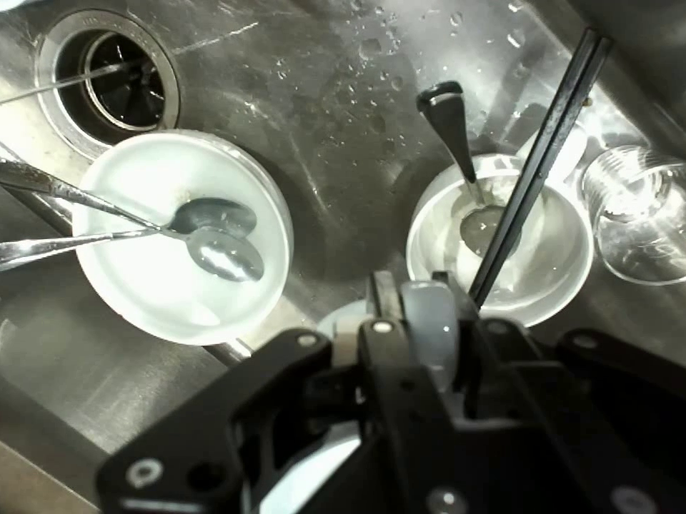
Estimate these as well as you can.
[INFO] distance from camera to the handle located at (434, 329): 140 mm
[INFO] estimated depth of the drain located at (124, 93): 425 mm
[INFO] measured depth of the surface at (216, 452): 86 mm
[INFO] camera-to-surface at (525, 269) distance: 383 mm
[INFO] the surface at (279, 265) depth from viewpoint: 380 mm
[INFO] the surface at (222, 180) depth from viewpoint: 373 mm
